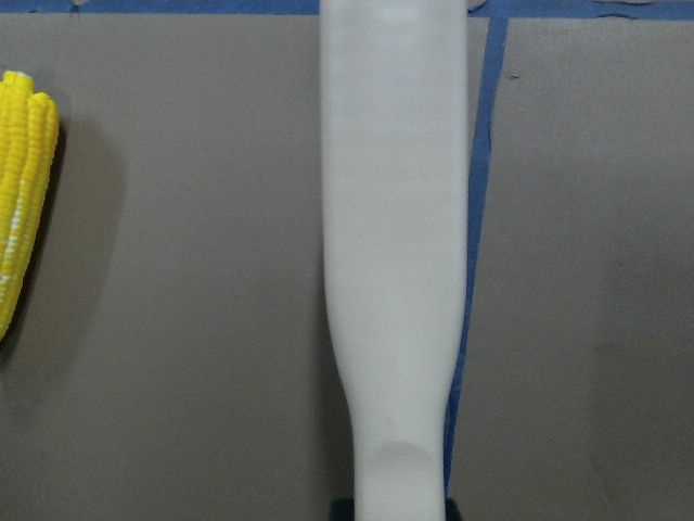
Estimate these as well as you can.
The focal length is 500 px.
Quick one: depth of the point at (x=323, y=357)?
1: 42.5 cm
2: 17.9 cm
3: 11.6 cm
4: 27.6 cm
4
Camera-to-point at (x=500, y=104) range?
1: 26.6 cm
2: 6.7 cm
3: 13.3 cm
1
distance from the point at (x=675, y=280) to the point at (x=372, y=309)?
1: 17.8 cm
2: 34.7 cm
1
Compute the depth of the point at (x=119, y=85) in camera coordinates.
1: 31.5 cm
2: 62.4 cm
1
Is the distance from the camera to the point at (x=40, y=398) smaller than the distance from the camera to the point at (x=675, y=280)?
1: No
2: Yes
1
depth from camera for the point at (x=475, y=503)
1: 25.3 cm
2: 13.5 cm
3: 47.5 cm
1
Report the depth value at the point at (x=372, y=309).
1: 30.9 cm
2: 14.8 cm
2
